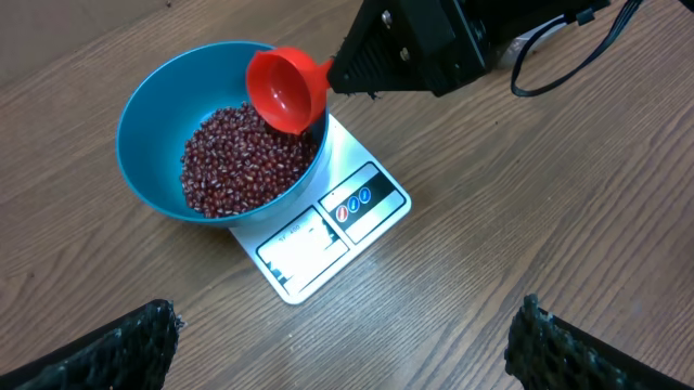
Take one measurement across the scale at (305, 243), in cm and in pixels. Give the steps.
Physical size ≈ 15.1 cm
Edges: (258, 266), (374, 159)
Size in the image = √((374 - 258)² + (266 - 159)²) = 158 px
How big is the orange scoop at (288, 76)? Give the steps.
Physical size ≈ 6.4 cm
Edges: (276, 128), (296, 48)
Size in the image = √((296 - 276)² + (128 - 48)²) = 82 px
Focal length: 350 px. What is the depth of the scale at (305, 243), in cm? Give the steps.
Depth = focal length · physical size / size in the image = 350 · 15.1 / 158 = 33.4 cm
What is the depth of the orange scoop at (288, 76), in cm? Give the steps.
Depth = focal length · physical size / size in the image = 350 · 6.4 / 82 = 27.3 cm
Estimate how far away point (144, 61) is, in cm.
44.1
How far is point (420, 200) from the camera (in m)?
0.359
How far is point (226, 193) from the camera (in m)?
0.309
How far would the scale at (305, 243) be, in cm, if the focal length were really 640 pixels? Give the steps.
Depth = focal length · physical size / size in the image = 640 · 15.1 / 158 = 61.2 cm
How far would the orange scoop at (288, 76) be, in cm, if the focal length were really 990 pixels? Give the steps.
Depth = focal length · physical size / size in the image = 990 · 6.4 / 82 = 77.3 cm
